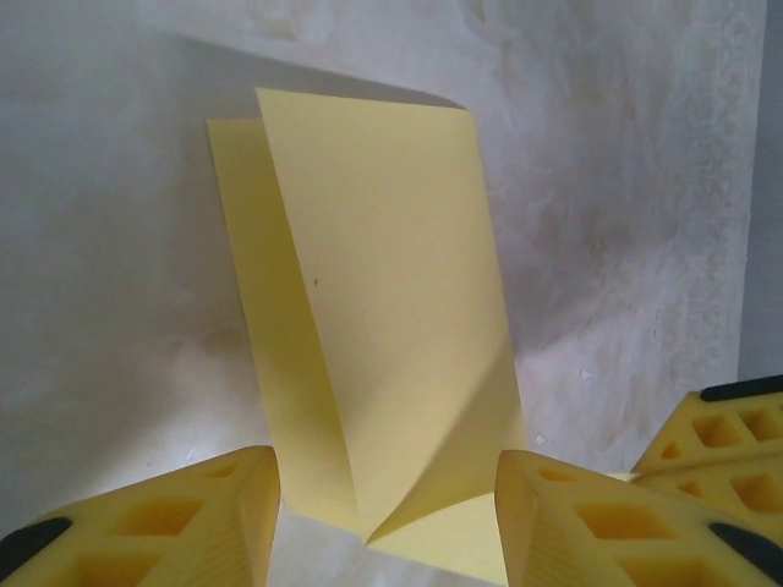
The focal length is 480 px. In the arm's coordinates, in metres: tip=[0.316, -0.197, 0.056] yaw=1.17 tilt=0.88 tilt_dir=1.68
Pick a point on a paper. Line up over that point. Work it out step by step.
Paper: at (357, 214)
Spot straight below the gripper: (333, 450)
Gap right in the image ≈ 0.010 m
Gap up in the image ≈ 0.052 m
Image right, in the arm's axes = (cos(yaw), sin(yaw)) = (cos(1.17), sin(1.17)) = (0.390, 0.921)
Image up, in the arm's axes = (-sin(yaw), cos(yaw)) = (-0.921, 0.390)
Move = gap right · image right + gap up · image up = 0.010 · (0.390, 0.921) + 0.052 · (-0.921, 0.390) = (-0.044, 0.029) m
New position = tip + move = (0.316, -0.197) + (-0.044, 0.029) = (0.272, -0.168) m
Length of the move = √((-0.044)² + 0.029²) = 0.053 m
Lined up already (within 0.02 m)? 0.053 ≥ 0.02, so no
